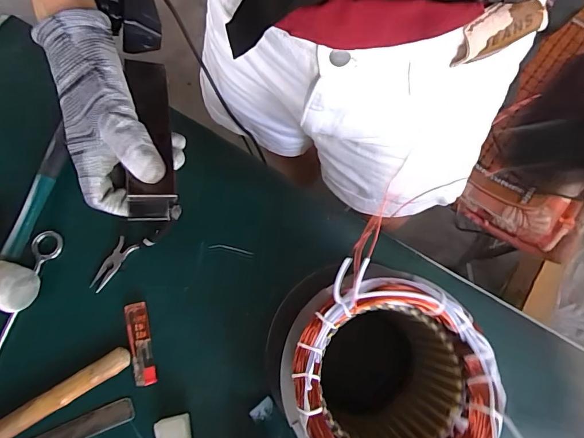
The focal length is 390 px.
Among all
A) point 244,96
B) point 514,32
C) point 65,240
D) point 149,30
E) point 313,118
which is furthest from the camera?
point 244,96

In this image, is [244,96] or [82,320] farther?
[244,96]

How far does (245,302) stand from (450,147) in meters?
0.290

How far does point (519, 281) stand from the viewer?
1103 millimetres

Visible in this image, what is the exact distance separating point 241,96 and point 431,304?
1.167 ft

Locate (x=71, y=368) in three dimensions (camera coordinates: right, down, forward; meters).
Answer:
(-0.228, 0.155, 0.403)

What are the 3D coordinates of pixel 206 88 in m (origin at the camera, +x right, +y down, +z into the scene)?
(-0.126, -0.193, 0.574)

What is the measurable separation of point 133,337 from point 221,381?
0.106 metres

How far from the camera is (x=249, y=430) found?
15.70 inches

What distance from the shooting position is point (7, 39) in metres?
0.512

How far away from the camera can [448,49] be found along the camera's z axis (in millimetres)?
288

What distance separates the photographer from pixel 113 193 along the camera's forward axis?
30.3 cm

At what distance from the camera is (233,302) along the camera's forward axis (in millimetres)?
441

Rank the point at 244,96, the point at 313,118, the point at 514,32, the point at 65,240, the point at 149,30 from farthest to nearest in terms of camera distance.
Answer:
1. the point at 244,96
2. the point at 65,240
3. the point at 313,118
4. the point at 149,30
5. the point at 514,32

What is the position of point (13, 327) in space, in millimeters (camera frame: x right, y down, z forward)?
(-299, 117, 418)

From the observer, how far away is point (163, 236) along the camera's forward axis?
1.475 feet

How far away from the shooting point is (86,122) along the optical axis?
265mm

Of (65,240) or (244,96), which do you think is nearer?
(65,240)

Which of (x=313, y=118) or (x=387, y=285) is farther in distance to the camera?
(x=313, y=118)

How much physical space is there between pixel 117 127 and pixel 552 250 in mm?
720

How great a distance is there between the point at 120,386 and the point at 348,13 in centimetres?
40.8

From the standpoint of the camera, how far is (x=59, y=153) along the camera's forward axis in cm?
44.6

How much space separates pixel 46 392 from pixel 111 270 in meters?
0.134
